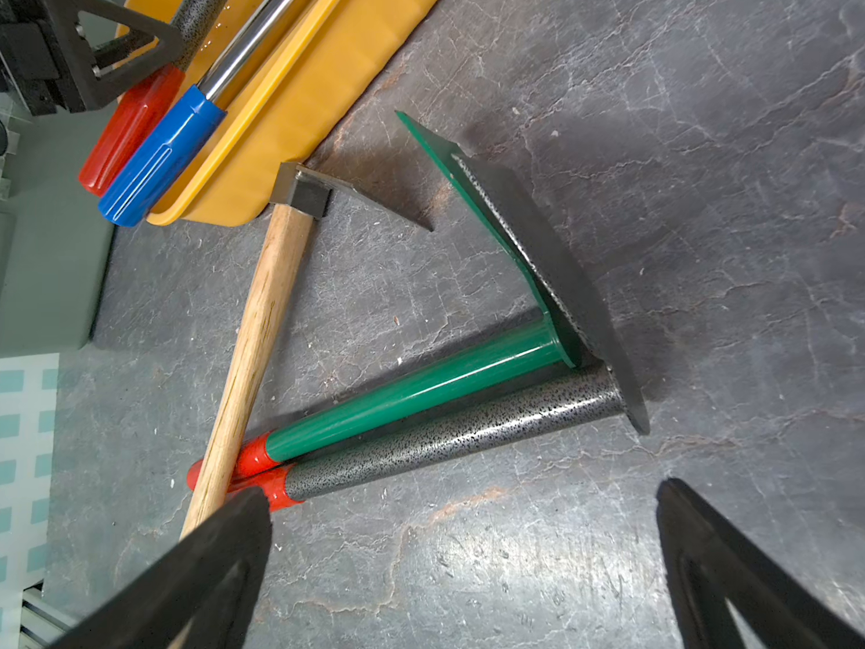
Q: fingertip offset to the wooden handle at column 289, row 230 in gripper frame? A rough figure will do. Reply in plain English.
Answer: The TCP reaches the wooden handle at column 289, row 230 after a tool-frame translation of 125 millimeters to the left, 2 millimeters up and 208 millimeters forward.
